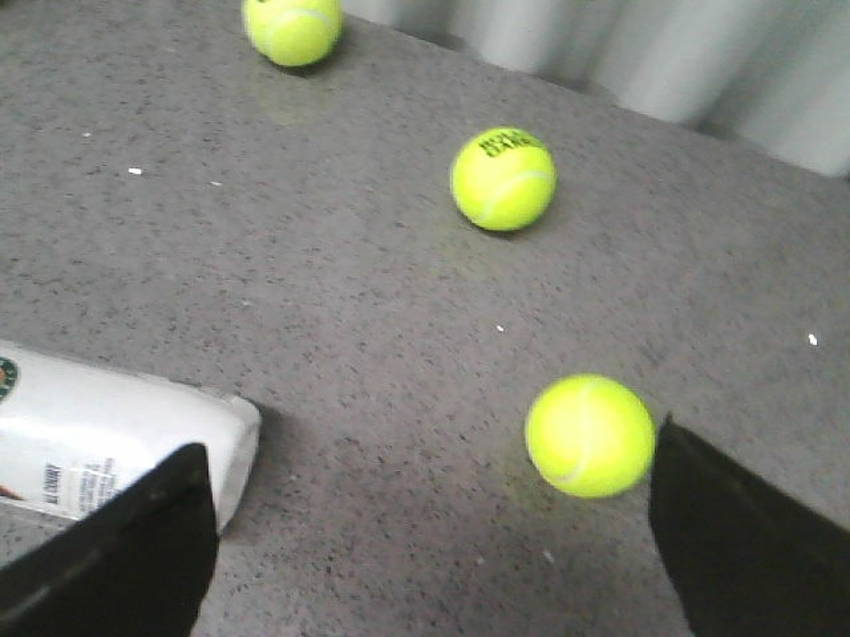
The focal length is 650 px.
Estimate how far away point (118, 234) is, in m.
0.419
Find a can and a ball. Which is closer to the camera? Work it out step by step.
Can: pixel (121, 445), depth ~ 28.7 cm
Ball: pixel (591, 435), depth ~ 33.4 cm
Compare the depths: 28.7 < 33.4
Closer to the camera: can
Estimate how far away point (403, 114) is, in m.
0.504
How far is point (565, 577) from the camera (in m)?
0.358
